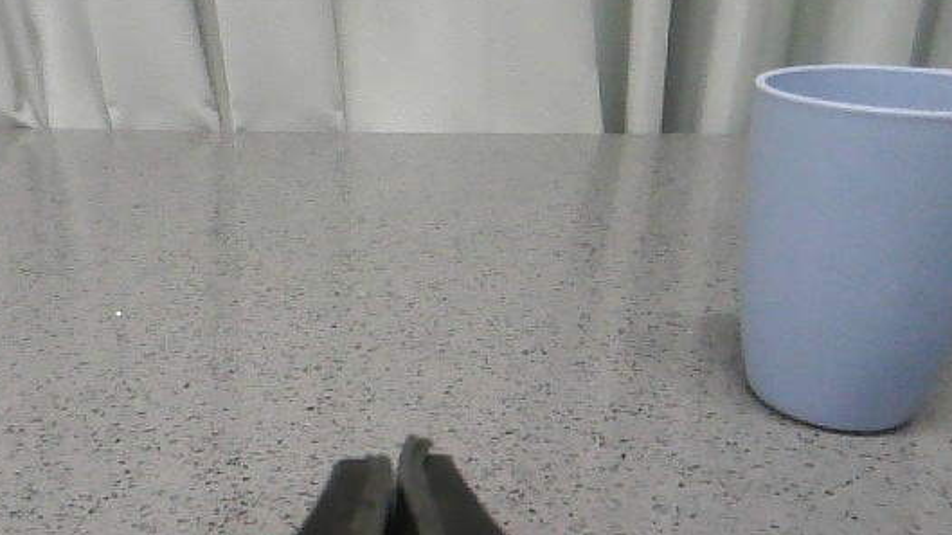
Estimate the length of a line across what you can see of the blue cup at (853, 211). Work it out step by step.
Real size ~ 12.2 cm
Edges: (853, 65), (853, 433)
Size in the image = 433 - 65 = 368 px
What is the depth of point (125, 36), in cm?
64.8
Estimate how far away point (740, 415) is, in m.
0.296
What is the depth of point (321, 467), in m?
0.269
